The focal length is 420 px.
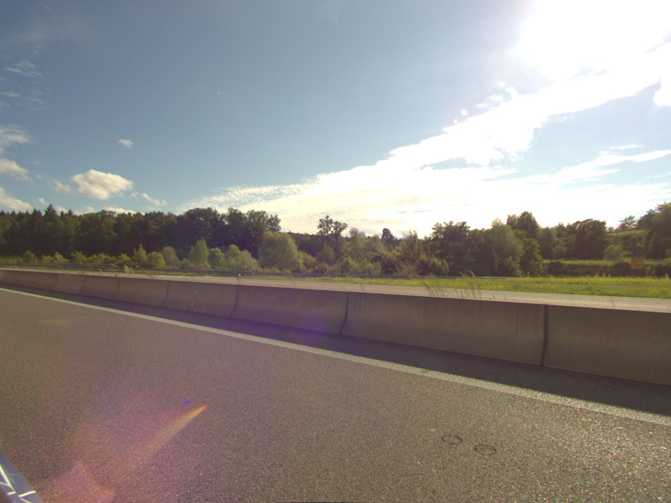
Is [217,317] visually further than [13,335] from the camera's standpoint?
Yes

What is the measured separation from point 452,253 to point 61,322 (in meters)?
56.2

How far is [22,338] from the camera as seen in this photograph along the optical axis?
8.13 meters

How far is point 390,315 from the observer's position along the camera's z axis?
24.2 feet

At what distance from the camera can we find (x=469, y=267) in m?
58.4

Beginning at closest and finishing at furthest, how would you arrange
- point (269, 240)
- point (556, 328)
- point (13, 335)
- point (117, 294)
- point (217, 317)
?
point (556, 328) < point (13, 335) < point (217, 317) < point (117, 294) < point (269, 240)

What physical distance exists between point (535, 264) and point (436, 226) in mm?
18715

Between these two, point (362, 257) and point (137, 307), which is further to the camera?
point (362, 257)

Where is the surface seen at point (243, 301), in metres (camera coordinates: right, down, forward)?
(-2.24, 1.18, 10.08)

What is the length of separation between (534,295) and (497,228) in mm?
44474

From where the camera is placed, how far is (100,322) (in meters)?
10.2

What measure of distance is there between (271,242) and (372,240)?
62.4ft

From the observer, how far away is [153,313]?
11798mm

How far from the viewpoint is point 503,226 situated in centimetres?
6413

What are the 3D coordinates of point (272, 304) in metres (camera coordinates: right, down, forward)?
(-1.42, 1.18, 9.42)

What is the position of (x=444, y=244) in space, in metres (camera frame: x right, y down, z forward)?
(16.50, -1.05, 63.56)

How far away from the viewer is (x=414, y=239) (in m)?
60.3

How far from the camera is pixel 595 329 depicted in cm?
536

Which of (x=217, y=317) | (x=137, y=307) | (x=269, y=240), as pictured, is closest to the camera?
(x=217, y=317)

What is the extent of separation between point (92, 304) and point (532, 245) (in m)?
67.3

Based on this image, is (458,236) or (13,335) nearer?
(13,335)

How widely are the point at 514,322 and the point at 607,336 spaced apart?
3.66 feet

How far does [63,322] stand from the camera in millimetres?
10068
